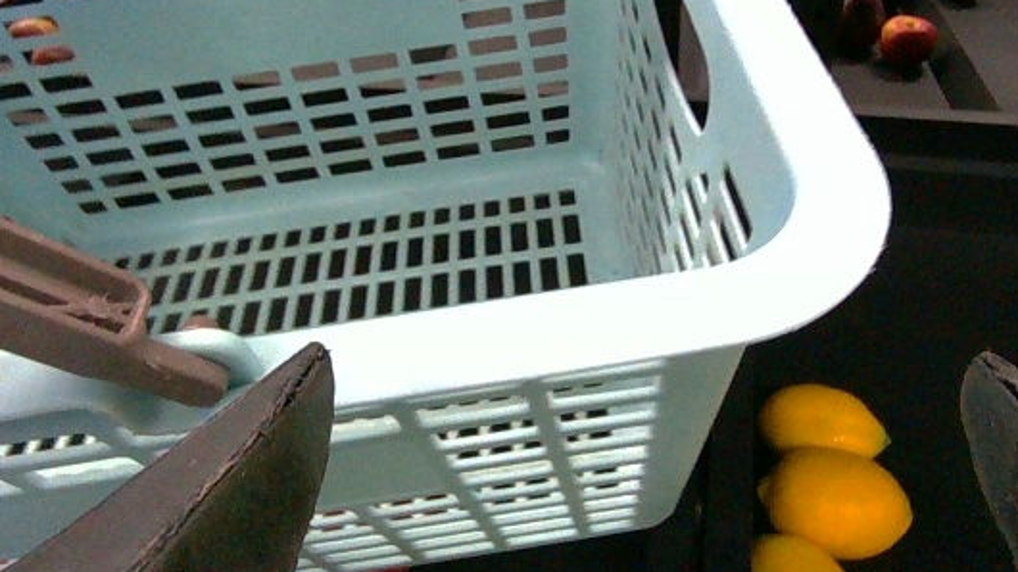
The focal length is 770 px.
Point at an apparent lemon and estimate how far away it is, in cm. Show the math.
Position in the image: (834, 498)
Endpoints: (818, 542), (858, 455)
Size in pixels = √((858 − 818)² + (542 − 455)²) = 96 px
True size ≈ 6.4 cm
Distance from the camera = focal length × true size / size in pixels = 770 × 6.4 / 96 = 51.3 cm
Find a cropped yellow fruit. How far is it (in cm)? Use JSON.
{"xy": [803, 415], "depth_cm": 54.2}
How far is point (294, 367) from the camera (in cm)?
9.2
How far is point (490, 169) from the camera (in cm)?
42.6
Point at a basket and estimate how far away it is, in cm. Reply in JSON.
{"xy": [388, 139], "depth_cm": 41.5}
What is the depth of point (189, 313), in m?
0.39
